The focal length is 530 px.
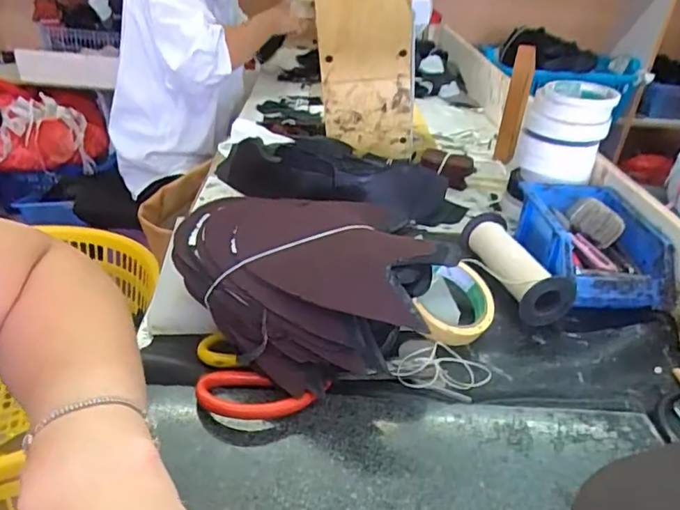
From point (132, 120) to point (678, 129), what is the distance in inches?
93.32

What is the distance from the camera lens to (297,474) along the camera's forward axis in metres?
0.354

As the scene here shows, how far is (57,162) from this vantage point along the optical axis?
6.443ft

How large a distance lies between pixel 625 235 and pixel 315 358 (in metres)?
0.420

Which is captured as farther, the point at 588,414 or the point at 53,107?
the point at 53,107

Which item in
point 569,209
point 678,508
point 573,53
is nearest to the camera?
point 678,508

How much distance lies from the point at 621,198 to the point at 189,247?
540mm

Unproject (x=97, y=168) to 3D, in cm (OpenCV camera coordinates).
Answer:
(-90.1, -32.0, 198.5)

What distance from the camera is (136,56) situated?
3.895 ft

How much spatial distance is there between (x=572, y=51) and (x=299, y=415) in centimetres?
225.5

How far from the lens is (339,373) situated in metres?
0.442

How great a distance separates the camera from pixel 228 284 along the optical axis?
16.92 inches

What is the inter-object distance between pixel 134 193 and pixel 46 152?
85.7 centimetres

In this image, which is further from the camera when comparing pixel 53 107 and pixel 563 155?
pixel 53 107

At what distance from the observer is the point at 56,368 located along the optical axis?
24.7 centimetres

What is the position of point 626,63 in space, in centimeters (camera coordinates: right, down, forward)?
(133.7, -89.2, 248.8)

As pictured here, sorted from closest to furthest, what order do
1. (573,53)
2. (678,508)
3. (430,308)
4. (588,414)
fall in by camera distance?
(678,508) < (588,414) < (430,308) < (573,53)

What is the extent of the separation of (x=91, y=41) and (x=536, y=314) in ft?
6.307

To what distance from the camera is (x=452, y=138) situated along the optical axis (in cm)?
109.7

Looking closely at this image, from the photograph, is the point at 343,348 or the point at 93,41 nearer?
the point at 343,348

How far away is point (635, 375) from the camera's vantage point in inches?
19.41

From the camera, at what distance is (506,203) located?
78.0 centimetres

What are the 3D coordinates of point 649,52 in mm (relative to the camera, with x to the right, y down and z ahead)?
(1366, -893, 2353)
